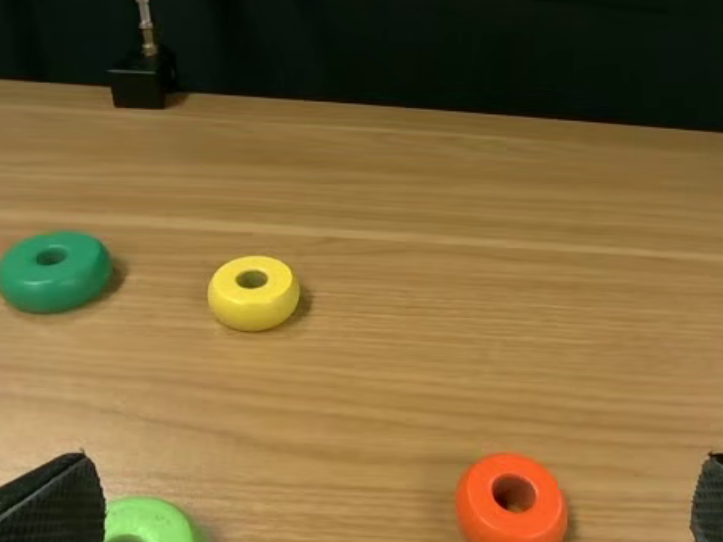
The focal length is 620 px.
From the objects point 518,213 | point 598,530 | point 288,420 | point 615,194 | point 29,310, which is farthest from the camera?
point 615,194

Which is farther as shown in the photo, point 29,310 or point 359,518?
point 29,310

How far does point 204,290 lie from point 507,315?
176 millimetres

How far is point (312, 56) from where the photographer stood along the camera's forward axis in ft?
2.247

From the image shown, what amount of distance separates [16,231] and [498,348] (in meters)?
0.311

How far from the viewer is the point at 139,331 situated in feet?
1.092

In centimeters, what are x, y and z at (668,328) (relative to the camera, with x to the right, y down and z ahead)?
(17.9, 3.3, 34.9)

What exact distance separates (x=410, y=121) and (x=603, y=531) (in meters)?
0.412

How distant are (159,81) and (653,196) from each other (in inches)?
17.21

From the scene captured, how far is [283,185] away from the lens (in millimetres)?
465

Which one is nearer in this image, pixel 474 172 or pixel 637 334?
pixel 637 334

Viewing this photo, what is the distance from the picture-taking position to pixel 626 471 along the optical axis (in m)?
0.269

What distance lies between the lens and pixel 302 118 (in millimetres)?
568

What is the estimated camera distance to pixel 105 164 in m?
0.482

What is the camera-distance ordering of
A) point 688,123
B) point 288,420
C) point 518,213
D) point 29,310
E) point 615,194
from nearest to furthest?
point 288,420 < point 29,310 < point 518,213 < point 615,194 < point 688,123

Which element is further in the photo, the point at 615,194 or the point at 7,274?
the point at 615,194

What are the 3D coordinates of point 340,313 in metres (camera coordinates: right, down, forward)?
(-0.011, 0.024, 0.350)

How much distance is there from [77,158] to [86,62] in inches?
10.99

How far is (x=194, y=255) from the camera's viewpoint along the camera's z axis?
0.390 m

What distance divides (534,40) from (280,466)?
1.773 ft

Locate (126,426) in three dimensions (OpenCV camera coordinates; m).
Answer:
(-0.105, 0.070, 0.283)

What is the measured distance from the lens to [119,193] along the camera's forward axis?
447mm

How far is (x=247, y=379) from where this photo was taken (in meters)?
0.308
